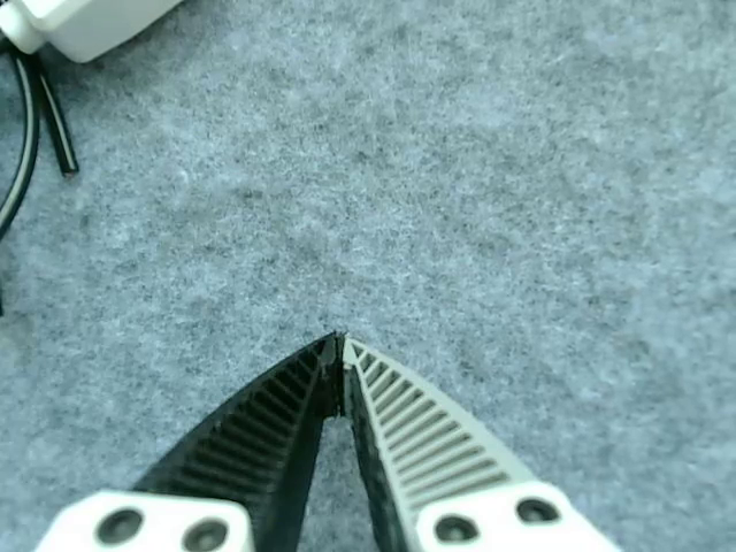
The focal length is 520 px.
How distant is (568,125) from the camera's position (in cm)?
13.0

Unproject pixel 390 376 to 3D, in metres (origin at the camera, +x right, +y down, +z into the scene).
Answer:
(0.005, 0.020, 0.105)

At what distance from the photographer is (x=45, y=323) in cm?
13.3

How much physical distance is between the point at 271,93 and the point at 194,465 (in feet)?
0.296

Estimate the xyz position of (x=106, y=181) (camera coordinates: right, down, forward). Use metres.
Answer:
(-0.066, -0.024, 0.133)

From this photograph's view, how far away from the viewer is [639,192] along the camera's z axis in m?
0.129

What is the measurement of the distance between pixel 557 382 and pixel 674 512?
0.042m

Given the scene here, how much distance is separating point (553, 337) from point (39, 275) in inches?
5.13

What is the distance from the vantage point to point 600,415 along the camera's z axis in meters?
0.127

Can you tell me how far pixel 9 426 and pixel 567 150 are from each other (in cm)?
15.7

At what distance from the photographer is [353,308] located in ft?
0.428

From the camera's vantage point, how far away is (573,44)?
0.131 m

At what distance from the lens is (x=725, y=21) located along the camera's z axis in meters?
0.128

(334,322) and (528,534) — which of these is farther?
(334,322)

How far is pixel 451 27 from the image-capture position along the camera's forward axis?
13.0cm

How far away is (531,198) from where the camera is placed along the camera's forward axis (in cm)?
13.0

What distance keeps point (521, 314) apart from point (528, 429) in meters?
0.028

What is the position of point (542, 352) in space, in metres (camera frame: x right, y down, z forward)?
(0.043, 0.019, 0.128)

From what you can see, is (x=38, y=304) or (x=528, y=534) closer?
(x=528, y=534)

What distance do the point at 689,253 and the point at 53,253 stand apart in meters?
0.159

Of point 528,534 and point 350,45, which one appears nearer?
point 528,534
